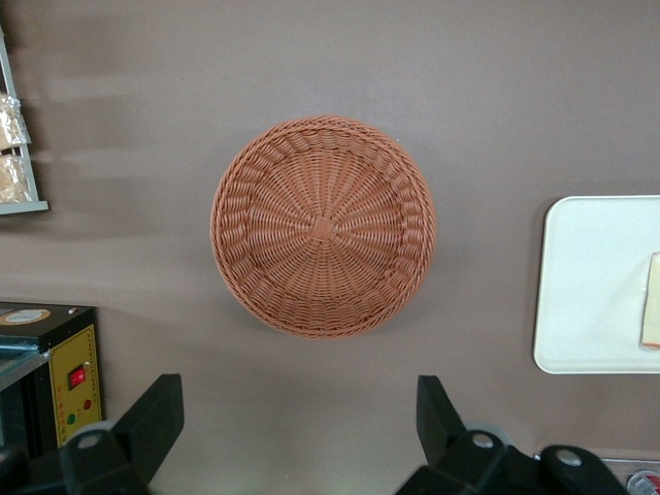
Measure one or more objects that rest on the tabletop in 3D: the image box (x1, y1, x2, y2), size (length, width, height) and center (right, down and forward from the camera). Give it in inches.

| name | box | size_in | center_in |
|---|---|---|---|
| brown wicker basket | [210, 116, 435, 339] | [11.3, 11.1, 2.2] | [-0.4, -0.8, 21.5] |

